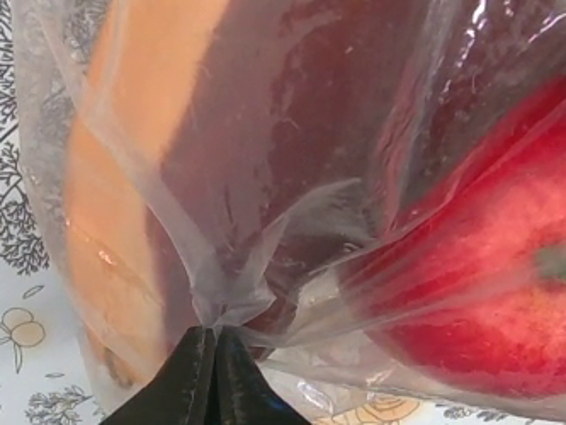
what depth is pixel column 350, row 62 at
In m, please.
Roughly 0.17 meters.

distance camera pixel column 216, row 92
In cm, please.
Looks like 17 centimeters.

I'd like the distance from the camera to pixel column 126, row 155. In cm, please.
About 17 centimeters.

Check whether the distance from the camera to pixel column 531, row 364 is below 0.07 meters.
No.

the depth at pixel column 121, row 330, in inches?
Maybe 7 inches.

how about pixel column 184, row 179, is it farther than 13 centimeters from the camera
Yes.

